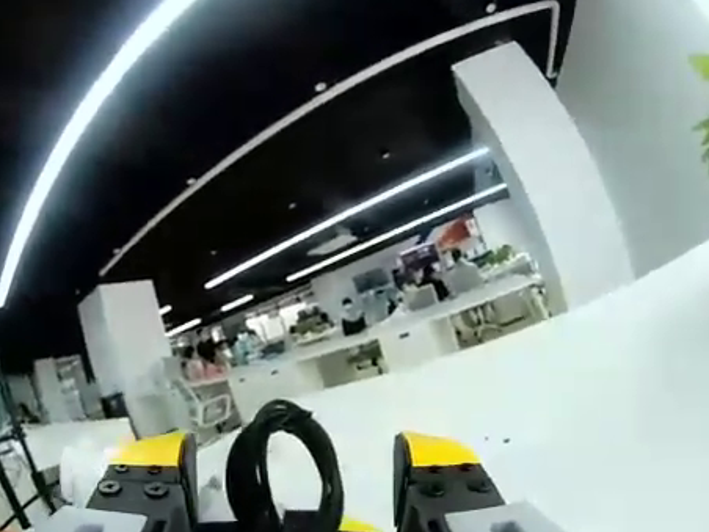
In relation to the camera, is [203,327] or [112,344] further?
[203,327]

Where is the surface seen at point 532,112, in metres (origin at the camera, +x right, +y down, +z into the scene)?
(1.670, -1.399, 2.474)

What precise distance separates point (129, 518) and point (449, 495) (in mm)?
80

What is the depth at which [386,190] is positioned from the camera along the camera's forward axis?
4.445 m

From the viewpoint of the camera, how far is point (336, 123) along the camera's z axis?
9.986 ft

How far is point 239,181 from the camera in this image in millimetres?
3389

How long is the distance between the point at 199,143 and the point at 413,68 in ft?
6.619

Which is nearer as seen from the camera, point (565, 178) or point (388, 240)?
point (565, 178)

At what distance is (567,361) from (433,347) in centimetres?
185.8

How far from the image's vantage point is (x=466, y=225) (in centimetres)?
498.5

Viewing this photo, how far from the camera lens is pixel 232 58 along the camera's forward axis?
1.930 metres

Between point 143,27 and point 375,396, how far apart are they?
6.547 feet

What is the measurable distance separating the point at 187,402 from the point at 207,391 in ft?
0.977

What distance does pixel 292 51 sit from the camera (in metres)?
2.061

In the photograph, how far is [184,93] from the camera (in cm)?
201.7

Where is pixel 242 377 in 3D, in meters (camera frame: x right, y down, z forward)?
(-1.023, 1.035, 2.828)

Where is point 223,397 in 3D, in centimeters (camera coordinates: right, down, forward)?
(-124.7, 128.3, 286.1)

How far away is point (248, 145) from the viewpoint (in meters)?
2.798

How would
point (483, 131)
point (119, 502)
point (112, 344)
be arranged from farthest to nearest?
point (112, 344) → point (483, 131) → point (119, 502)

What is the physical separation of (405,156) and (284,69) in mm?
2040

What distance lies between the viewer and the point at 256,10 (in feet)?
5.267

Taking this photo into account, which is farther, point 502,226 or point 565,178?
point 502,226

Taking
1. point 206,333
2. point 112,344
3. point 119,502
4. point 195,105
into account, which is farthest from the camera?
point 206,333
